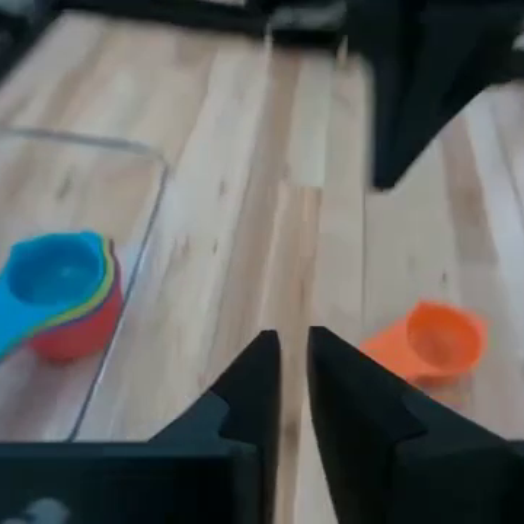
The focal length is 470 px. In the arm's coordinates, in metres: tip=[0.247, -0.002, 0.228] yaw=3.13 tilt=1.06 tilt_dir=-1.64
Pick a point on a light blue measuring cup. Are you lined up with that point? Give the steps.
Light blue measuring cup: pixel (40, 291)
Going straight down, the gripper lands: below the picture
Offset right in the picture ~ -0.136 m
Offset up in the picture ~ 0.138 m
Picture right, in the arm's axes = (cos(yaw), sin(yaw)) = (cos(3.13), sin(3.13)) = (-1.000, 0.012)
Picture up, in the arm's axes = (-sin(yaw), cos(yaw)) = (-0.012, -1.000)
Move = offset right * picture right + offset up * picture up = -0.136 * (-1.000, 0.012) + 0.138 * (-0.012, -1.000) = (0.134, -0.140) m
New position = tip + move = (0.247, -0.002) + (0.134, -0.140) = (0.381, -0.142) m
Length of the move = sqrt(0.134**2 + (-0.140)**2) = 0.194 m
Lined up (within 0.02 m)? 0.194 >= 0.02, so no
